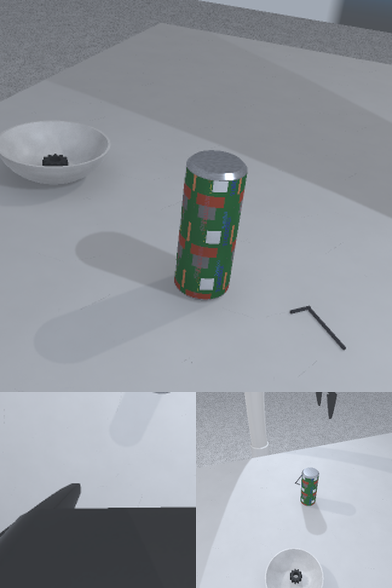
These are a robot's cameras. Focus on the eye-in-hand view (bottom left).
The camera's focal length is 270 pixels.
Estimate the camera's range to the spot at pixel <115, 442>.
~45.7 cm
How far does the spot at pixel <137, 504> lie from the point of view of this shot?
~52.3 cm
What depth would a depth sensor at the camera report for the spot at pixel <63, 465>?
~50.7 cm
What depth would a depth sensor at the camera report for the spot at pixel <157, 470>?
~47.0 cm
